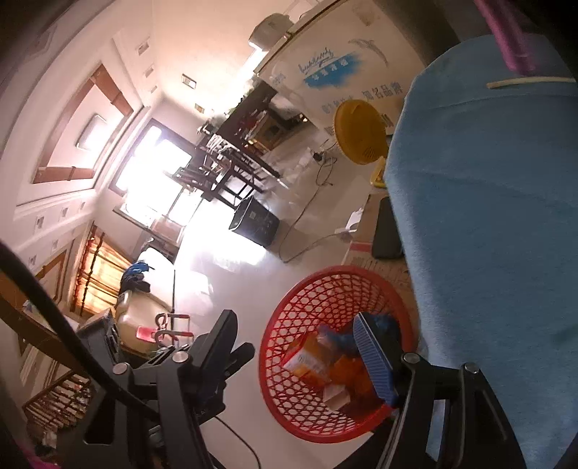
[request] Is the dark bin's width bigger than 200 millimeters? Answer yes or no.
[reply] yes
[request] What's nearer the camera in this picture, the dark bin or the red basket?
[reply] the red basket
